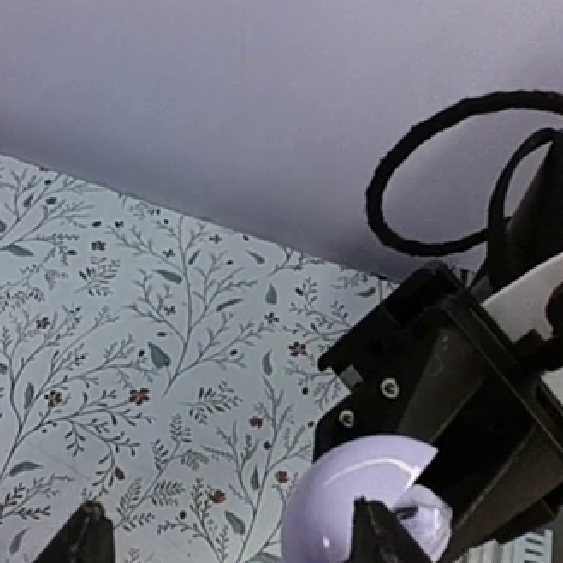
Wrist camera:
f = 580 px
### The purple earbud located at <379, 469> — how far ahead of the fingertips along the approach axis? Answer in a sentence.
For the fingertips to be even with the purple earbud located at <379, 469>, the arm must advance 1.9 centimetres.

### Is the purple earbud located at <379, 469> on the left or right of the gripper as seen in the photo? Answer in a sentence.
The side of the gripper that the purple earbud located at <379, 469> is on is the right.

